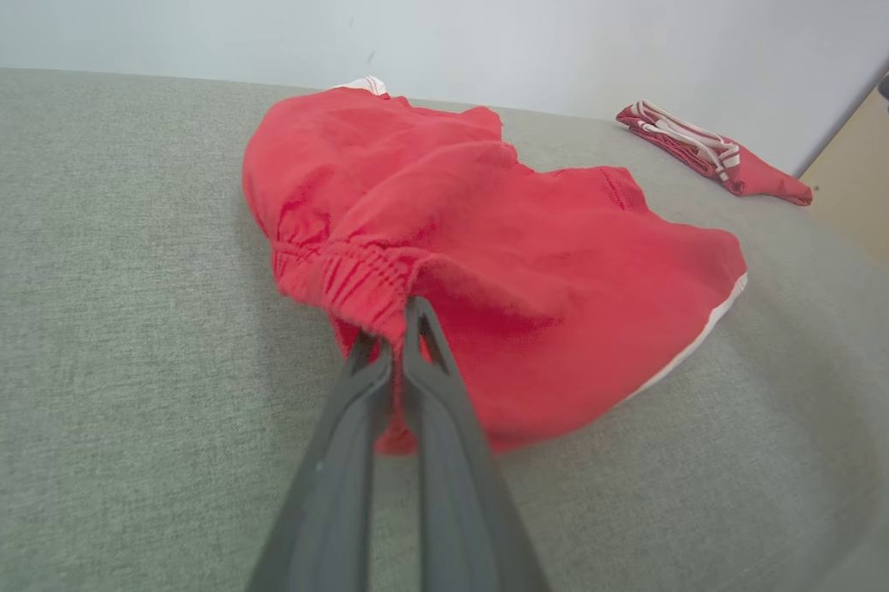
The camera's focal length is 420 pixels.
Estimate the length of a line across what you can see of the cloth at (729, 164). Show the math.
Actual size ≈ 24.1 cm
Endpoints: (628, 106), (800, 205)
Apparent size = √((800 - 628)² + (205 - 106)²) = 198 px
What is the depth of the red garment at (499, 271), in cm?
23.1
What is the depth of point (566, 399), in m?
0.19
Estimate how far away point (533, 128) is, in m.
0.43
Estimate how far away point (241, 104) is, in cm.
32.4
